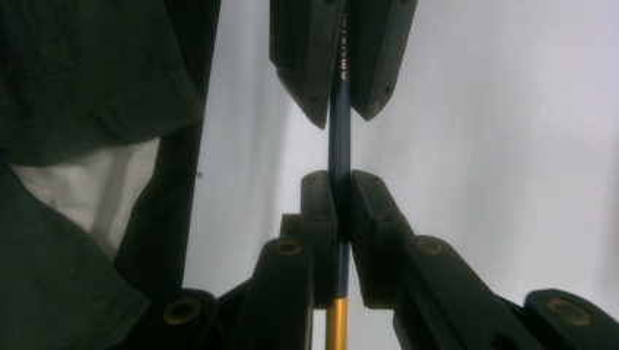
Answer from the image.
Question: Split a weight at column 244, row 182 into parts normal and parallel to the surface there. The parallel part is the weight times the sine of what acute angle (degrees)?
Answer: 0

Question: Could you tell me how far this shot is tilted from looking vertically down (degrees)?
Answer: 11

